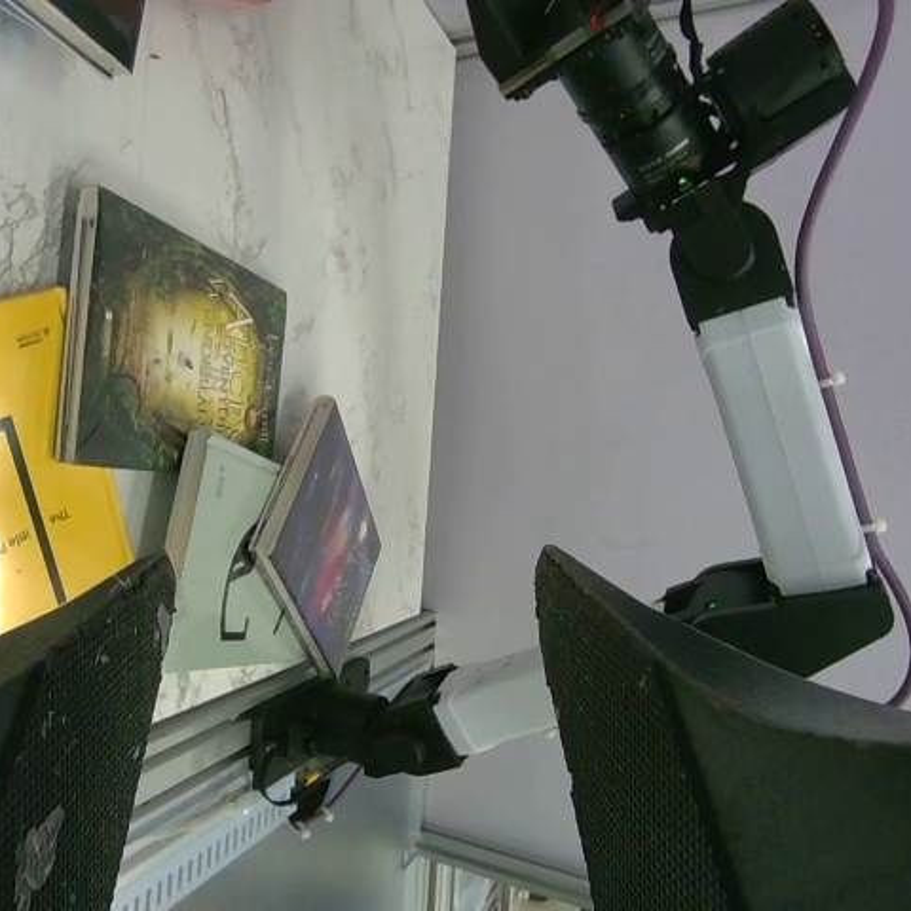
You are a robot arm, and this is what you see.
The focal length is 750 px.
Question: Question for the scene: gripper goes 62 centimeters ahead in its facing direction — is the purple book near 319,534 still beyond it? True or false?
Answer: false

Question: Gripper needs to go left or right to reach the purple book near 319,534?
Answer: left

